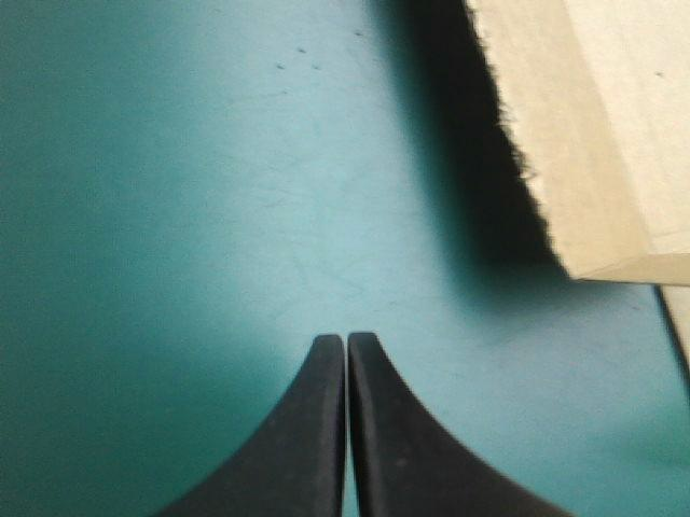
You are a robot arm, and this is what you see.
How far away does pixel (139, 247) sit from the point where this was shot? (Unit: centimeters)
22.1 cm

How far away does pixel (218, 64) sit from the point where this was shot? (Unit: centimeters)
24.7 cm

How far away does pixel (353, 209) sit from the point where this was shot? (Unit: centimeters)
24.2 cm

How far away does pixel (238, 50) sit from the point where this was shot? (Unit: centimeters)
25.1 cm

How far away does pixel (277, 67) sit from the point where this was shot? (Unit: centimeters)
25.2 cm

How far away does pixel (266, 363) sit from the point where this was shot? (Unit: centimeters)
22.0 cm

